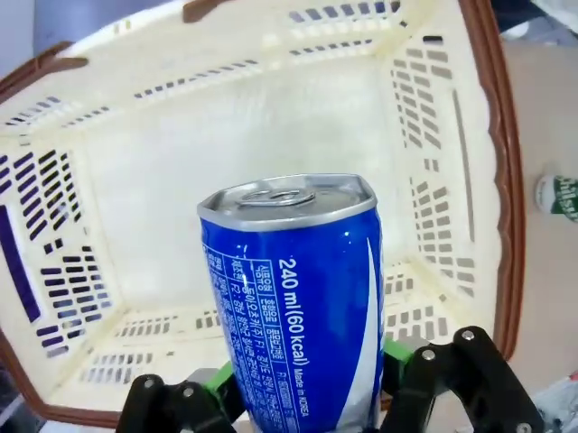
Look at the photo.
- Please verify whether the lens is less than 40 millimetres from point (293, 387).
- No.
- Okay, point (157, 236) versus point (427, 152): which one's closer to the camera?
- Point (427, 152).
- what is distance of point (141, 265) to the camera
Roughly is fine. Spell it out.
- Three hundred sixty-seven millimetres.
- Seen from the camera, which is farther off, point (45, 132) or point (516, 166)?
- Point (45, 132).
